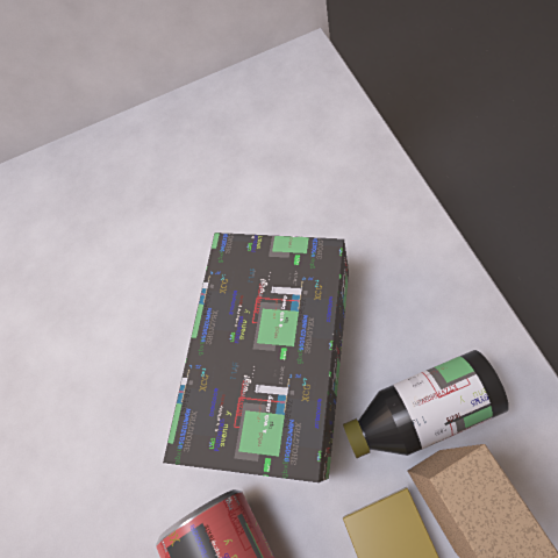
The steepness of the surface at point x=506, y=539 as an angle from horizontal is 0 deg.
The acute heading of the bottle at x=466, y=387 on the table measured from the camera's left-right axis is 20 deg.
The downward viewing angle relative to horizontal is 65 deg.
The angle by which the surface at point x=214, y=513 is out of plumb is 55 deg.
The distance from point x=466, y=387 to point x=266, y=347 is 16.6 centimeters.
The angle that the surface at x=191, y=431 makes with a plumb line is 90 deg.
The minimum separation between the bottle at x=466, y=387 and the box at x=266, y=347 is 1.0 centimeters.
